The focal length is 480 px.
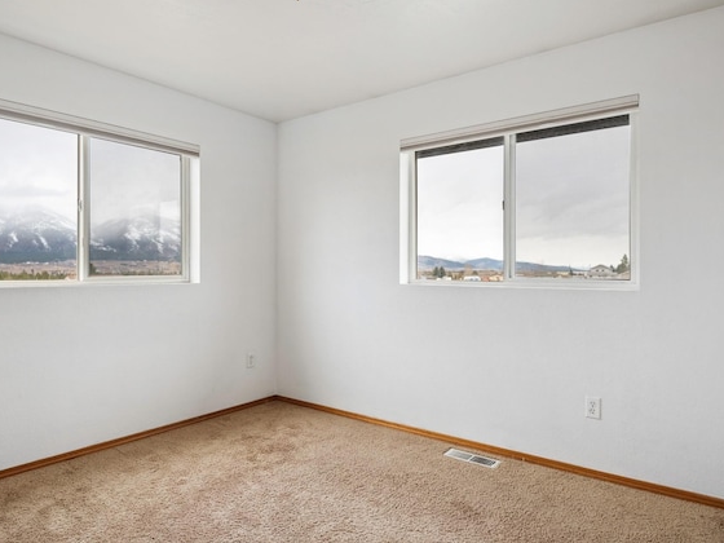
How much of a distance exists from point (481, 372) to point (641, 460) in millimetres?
982

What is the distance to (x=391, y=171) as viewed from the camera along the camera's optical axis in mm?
3627

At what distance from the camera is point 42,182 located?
115 inches

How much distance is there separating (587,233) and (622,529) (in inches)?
62.6

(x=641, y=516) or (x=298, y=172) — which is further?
(x=298, y=172)

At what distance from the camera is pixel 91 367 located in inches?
120

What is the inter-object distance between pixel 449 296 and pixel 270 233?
180 cm

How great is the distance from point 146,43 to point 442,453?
3.10 meters

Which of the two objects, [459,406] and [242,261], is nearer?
[459,406]

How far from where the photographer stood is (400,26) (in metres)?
2.62

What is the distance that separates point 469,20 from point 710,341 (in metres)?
2.07

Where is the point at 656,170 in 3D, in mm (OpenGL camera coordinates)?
(1580, 546, -2594)

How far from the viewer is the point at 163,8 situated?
7.94 ft

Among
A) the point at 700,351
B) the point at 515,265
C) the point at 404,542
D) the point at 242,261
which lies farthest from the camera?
the point at 242,261

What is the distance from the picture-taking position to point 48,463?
283 centimetres

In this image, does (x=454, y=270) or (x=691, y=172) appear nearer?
(x=691, y=172)

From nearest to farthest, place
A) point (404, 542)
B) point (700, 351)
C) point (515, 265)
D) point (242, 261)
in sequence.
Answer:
point (404, 542) < point (700, 351) < point (515, 265) < point (242, 261)

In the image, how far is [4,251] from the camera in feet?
9.13

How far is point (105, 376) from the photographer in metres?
3.12

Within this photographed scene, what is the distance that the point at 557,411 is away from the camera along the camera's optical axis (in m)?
2.88

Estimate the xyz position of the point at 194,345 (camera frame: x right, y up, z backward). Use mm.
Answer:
(-1296, -575, -3682)

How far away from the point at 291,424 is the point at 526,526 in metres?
1.91

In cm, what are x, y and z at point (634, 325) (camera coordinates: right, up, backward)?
(149, -29, -265)
